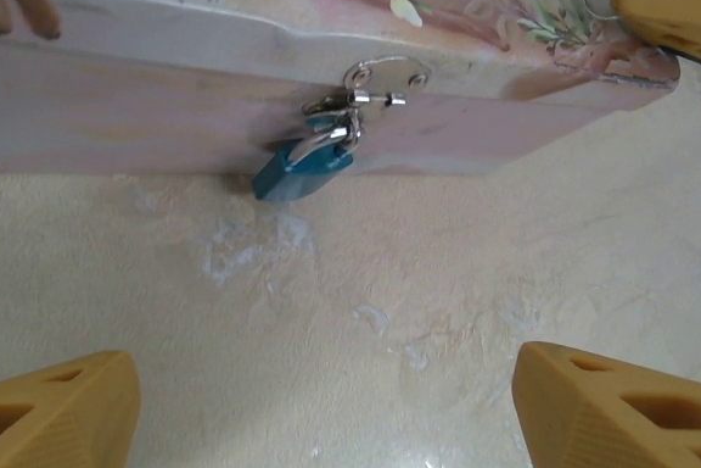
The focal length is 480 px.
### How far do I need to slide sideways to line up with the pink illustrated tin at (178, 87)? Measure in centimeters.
left: 3.1 cm

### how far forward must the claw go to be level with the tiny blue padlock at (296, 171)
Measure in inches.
roughly 2.4 in

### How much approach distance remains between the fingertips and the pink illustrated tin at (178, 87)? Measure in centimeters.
roughly 3.3 cm

